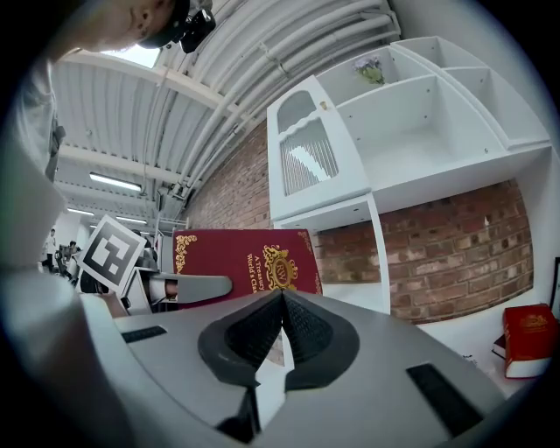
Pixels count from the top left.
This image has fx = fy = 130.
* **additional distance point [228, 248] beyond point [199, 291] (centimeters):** 5.6
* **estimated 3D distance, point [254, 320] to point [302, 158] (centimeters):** 42.8
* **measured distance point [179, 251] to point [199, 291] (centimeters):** 6.2
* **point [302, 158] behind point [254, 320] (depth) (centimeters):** 32.6
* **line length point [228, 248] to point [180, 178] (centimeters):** 251.7
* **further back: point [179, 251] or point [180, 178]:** point [180, 178]
